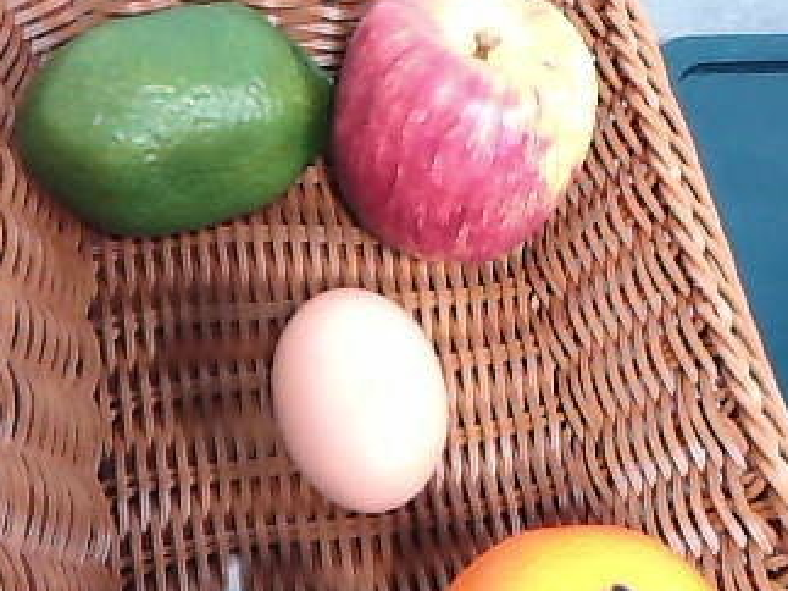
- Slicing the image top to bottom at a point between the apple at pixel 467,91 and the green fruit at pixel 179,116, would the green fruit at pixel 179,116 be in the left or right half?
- left
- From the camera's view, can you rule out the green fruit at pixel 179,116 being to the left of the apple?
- no
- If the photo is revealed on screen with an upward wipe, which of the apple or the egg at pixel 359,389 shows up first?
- the egg
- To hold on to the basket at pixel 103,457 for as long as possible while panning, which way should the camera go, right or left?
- left
